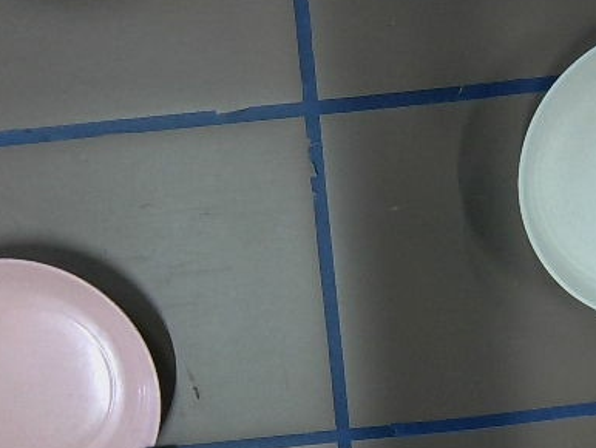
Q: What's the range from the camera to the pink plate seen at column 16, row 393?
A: 54.0 cm
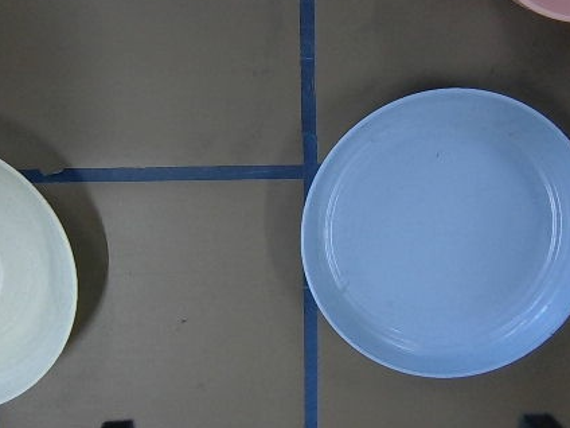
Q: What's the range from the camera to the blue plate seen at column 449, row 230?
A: 44.6 cm
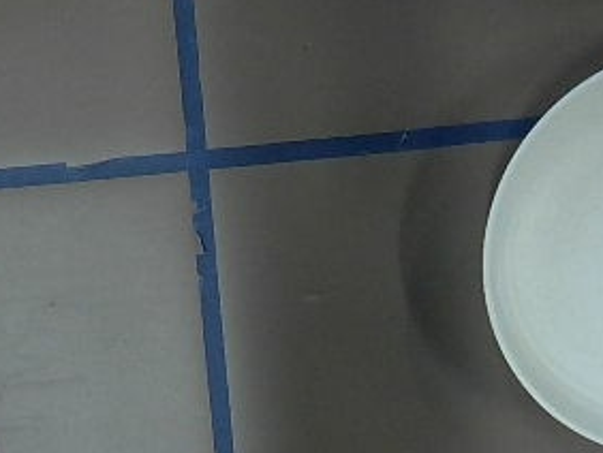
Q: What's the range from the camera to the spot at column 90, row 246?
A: 49.2 cm
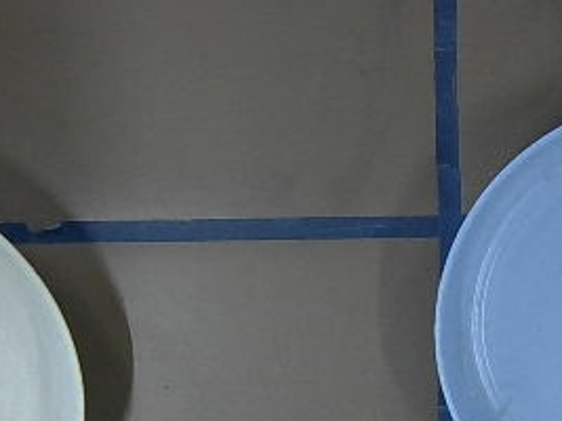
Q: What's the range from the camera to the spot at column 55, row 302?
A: 46.4 cm
